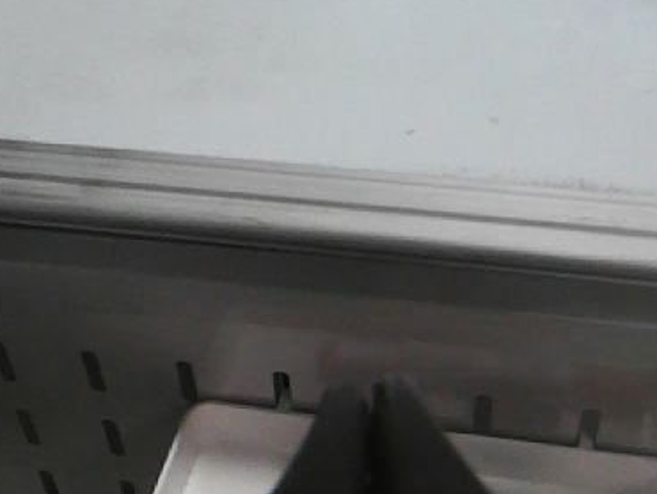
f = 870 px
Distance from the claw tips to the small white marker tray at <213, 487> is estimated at 0.25 m.
